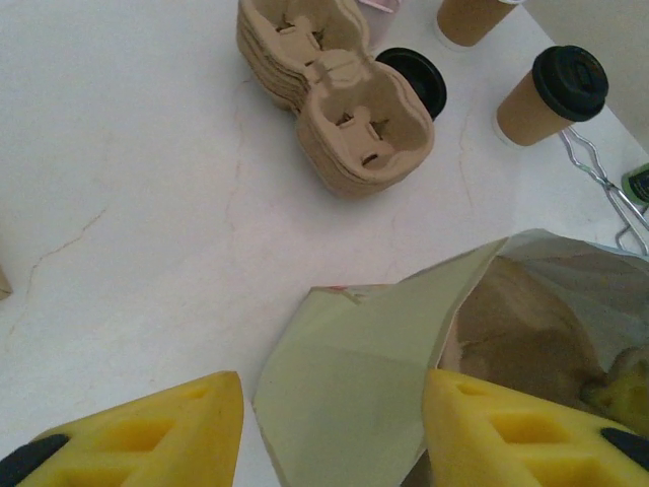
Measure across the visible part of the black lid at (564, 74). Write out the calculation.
True span ~ 8.5 cm
Edges: (542, 52), (600, 110)
Apparent span = sqrt((600 - 542)**2 + (110 - 52)**2) = 82 px
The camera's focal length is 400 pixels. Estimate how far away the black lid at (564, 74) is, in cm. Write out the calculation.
Distance = focal length * true span / apparent span = 400 * 8.5 / 82 = 41.5 cm
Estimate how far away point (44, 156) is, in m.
0.338
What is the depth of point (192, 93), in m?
0.394
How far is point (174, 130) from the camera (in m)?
0.378
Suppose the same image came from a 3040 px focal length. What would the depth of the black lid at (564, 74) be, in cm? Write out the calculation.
Distance = focal length * true span / apparent span = 3040 * 8.5 / 82 = 315.1 cm
